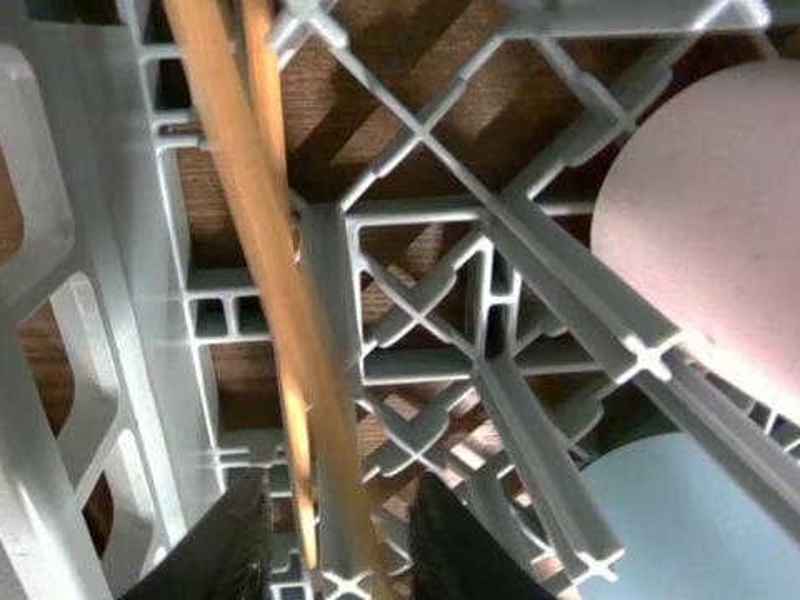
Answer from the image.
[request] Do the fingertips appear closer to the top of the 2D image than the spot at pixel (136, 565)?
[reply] yes
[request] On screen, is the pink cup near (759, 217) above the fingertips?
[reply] yes
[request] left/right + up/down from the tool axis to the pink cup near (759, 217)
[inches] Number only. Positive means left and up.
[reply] -3.2, 1.7
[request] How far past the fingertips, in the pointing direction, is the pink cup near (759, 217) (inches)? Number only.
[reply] 1.1
